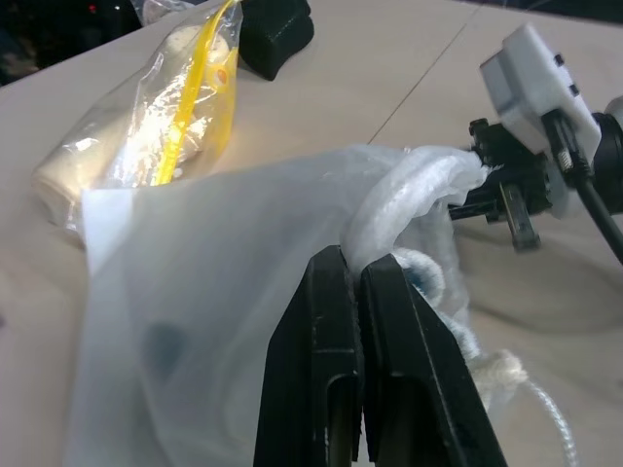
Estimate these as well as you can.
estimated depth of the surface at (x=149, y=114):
0.26m.
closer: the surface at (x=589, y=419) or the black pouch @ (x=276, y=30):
The surface at (x=589, y=419).
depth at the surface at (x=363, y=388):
0.06m.
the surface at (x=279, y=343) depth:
0.07m.
